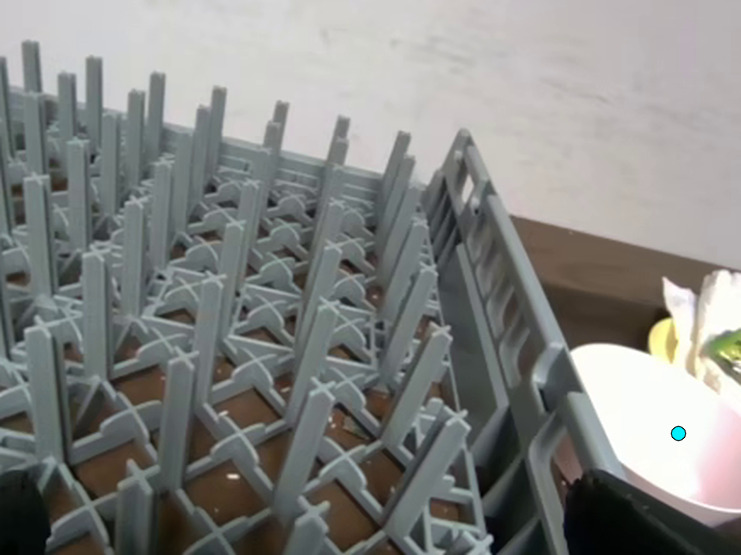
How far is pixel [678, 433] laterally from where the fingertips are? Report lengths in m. Right 0.234 metres.
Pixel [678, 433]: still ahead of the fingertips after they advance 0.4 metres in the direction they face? No.
